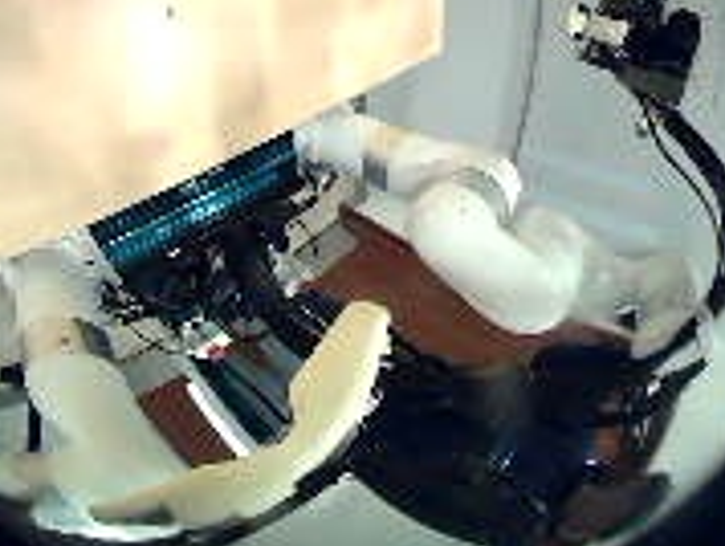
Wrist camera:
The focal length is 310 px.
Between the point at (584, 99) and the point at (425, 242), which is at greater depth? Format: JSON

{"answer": "point at (584, 99)"}

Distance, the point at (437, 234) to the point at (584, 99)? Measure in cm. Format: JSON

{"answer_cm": 94.6}

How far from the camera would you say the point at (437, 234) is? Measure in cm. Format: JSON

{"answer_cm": 31.8}

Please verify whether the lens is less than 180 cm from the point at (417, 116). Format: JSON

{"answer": true}

